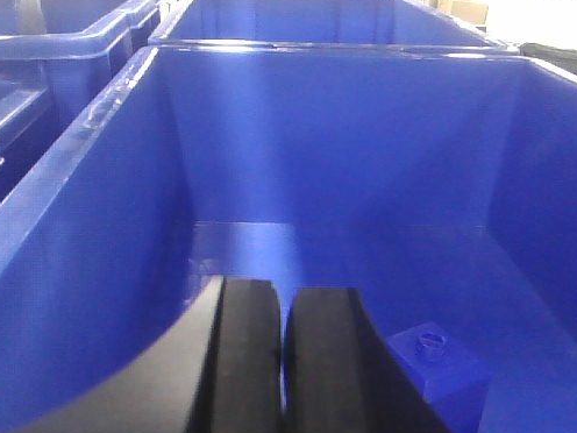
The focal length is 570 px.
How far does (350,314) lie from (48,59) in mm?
363

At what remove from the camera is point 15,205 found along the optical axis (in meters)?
0.21

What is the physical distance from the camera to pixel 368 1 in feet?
2.93

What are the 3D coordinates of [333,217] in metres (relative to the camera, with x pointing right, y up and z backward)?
(0.044, -0.001, -0.572)

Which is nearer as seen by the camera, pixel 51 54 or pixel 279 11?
pixel 51 54

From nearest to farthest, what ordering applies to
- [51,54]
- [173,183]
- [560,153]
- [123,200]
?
[123,200], [51,54], [560,153], [173,183]

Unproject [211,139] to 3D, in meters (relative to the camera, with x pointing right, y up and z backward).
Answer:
(-0.072, 0.072, -0.533)

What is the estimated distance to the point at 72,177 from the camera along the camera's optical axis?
0.813 ft

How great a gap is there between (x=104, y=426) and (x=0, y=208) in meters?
0.17

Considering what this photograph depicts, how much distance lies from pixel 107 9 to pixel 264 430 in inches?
29.85

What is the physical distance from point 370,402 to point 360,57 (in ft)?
1.52

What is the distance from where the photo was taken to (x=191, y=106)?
1.700 ft

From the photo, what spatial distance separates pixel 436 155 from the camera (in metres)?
0.55

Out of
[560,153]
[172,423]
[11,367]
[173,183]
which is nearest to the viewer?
[172,423]

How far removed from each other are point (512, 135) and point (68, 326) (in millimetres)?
431

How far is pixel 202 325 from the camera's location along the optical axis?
0.10 metres

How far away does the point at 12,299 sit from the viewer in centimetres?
18.5

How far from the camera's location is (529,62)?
1.675 feet

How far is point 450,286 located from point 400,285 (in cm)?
4.1

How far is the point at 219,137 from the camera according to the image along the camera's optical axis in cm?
53.3

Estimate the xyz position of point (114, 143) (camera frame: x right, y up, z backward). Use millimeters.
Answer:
(-99, 41, -323)

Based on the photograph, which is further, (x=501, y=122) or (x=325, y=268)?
(x=501, y=122)

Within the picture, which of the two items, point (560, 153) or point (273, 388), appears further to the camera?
point (560, 153)
